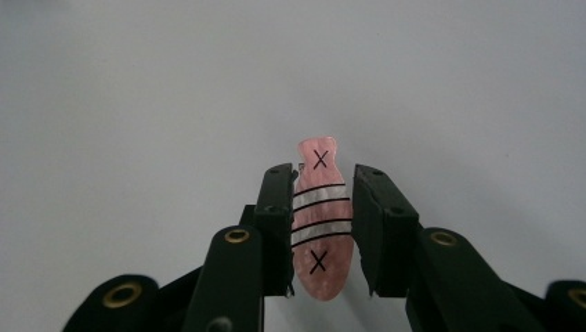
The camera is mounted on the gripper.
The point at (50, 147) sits 17.1 cm from the camera.
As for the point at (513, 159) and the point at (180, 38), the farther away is the point at (180, 38).
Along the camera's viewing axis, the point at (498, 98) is 16.0 cm out.
